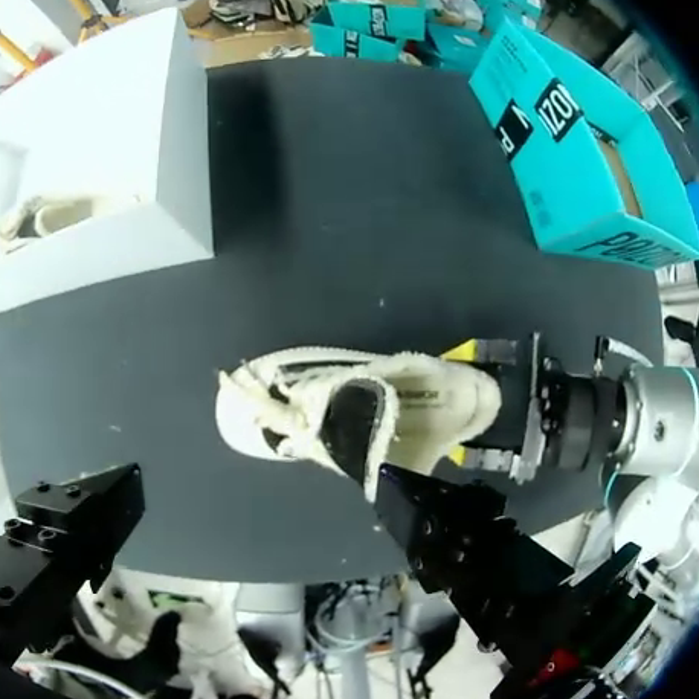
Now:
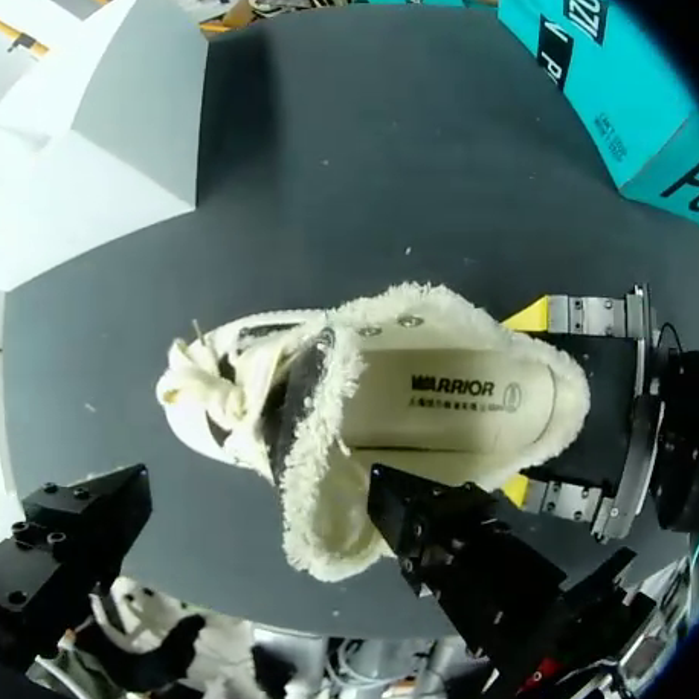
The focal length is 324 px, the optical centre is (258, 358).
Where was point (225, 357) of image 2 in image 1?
[274, 387]
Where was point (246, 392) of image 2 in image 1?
[307, 413]
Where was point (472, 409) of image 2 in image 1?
[428, 405]
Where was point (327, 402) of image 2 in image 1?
[390, 418]
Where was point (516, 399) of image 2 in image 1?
[452, 400]
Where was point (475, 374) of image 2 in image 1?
[427, 387]
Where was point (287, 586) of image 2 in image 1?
[308, 547]
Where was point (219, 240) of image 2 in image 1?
[236, 284]
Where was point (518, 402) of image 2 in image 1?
[453, 402]
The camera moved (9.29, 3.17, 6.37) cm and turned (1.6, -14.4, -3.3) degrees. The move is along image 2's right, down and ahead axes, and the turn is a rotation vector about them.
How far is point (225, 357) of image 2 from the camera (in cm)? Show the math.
Same point in image 1: (274, 387)
Lens distortion: small
Corrected for the turn = (274, 387) rotated by (-1.6, 14.4, 3.3) degrees = (357, 401)
Parallax in x = 357 - 225 = 132 px
Pixels from centre = 357 - 258 = 99 px
Depth = (focal length · move right - pixels from centre · move ahead) / parallax = (324 · 9.29 - 99 · 6.37) / 132 = (3009.96 - 630.63) / 132 = 2379.33 / 132 = 18.0 cm
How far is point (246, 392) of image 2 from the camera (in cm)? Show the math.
Same point in image 1: (307, 413)
Lens distortion: small
Corrected for the turn = (307, 413) rotated by (-1.6, 14.4, 3.3) degrees = (392, 432)
Parallax in x = 392 - 246 = 146 px
Pixels from centre = 392 - 258 = 134 px
Depth = (focal length · move right - pixels from centre · move ahead) / parallax = (324 · 9.29 - 134 · 6.37) / 146 = (3009.96 - 853.58) / 146 = 2156.38 / 146 = 14.8 cm
